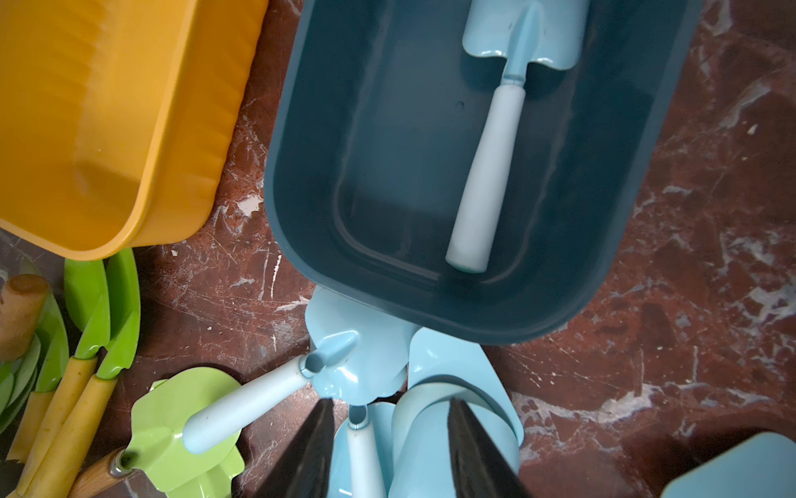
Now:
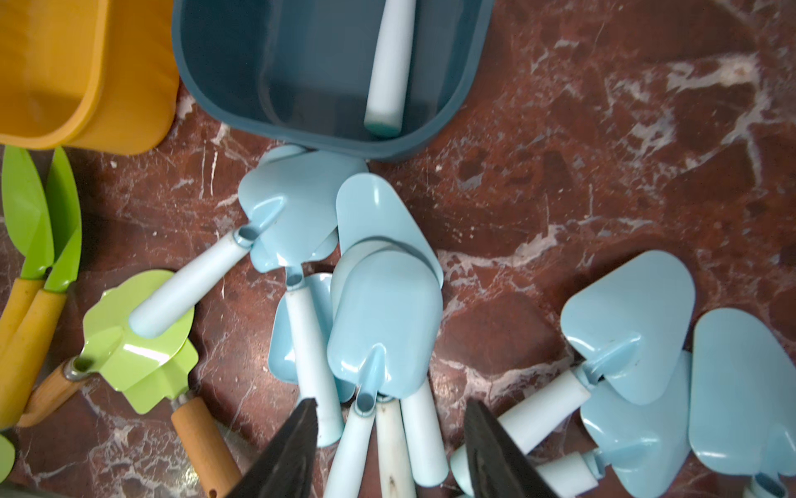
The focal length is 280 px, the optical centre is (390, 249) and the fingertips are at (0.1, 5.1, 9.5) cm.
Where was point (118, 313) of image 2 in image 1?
[167, 412]
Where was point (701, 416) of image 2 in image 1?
out of view
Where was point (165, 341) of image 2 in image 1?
[213, 452]
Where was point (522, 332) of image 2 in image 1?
[604, 495]
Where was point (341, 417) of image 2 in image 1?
out of view
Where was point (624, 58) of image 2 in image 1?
[745, 213]
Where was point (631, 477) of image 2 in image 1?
out of view
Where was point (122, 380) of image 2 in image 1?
[166, 482]
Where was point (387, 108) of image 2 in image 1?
[474, 251]
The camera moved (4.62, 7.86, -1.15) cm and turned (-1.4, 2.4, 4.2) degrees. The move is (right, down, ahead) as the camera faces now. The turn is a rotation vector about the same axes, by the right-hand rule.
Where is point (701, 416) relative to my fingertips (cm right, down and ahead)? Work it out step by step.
Match in image 1: out of view, so can't triangulate
Depth by eye ≈ 17.3 cm
Right of the camera ≈ 19.4 cm
Down from the camera ≈ 9.6 cm
Offset = (right, down, depth) - fingertips = (19.4, 9.6, 17.3) - (0.1, 5.1, 9.5) = (19.3, 4.5, 7.8) cm
Between the fingers? no
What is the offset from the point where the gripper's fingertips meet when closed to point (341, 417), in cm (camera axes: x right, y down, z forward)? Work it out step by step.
Match in image 1: out of view, so can't triangulate
Depth by eye ≈ 20.4 cm
Right of the camera ≈ -3.6 cm
Down from the camera ≈ 11.4 cm
Offset = (right, down, depth) - fingertips = (-3.6, 11.4, 20.4) - (0.1, 5.1, 9.5) = (-3.7, 6.3, 10.9) cm
Between the fingers? no
